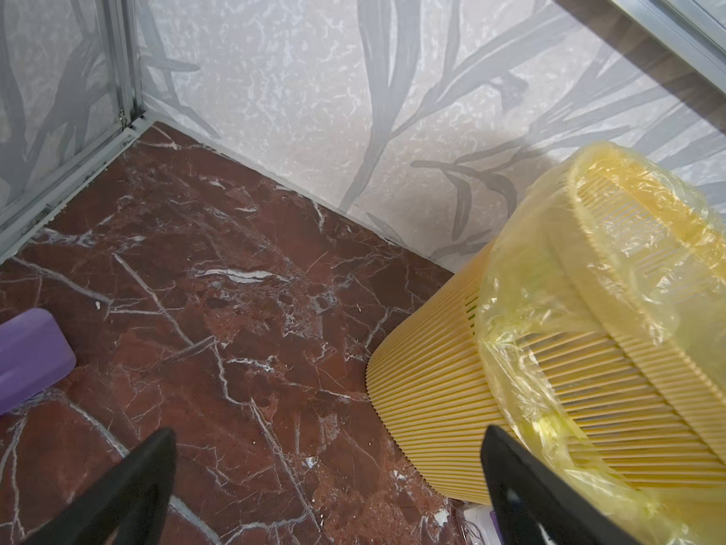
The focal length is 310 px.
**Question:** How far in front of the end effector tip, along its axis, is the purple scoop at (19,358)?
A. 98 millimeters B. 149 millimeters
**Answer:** B.

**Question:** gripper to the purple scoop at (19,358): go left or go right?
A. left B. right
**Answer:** A.

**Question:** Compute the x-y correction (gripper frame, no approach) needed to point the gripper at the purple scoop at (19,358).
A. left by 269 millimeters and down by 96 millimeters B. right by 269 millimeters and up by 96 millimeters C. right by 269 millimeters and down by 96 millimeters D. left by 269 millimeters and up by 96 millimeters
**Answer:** A.

